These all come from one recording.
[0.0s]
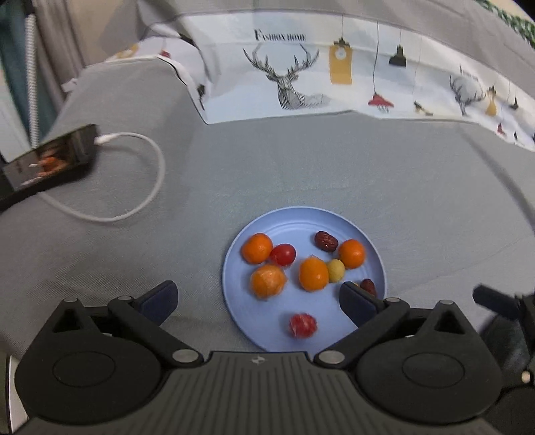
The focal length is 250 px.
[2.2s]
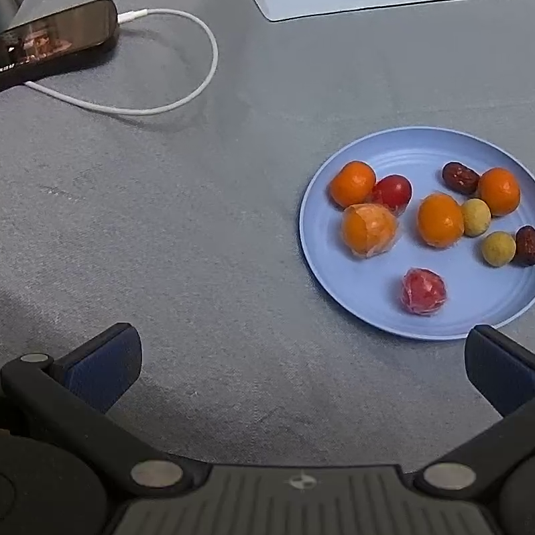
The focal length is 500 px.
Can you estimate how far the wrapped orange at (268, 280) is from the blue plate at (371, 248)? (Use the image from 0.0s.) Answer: 14.2 cm
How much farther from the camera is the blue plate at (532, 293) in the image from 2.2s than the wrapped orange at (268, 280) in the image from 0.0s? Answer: 6.0 cm
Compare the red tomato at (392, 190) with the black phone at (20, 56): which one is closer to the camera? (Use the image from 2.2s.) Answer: the black phone
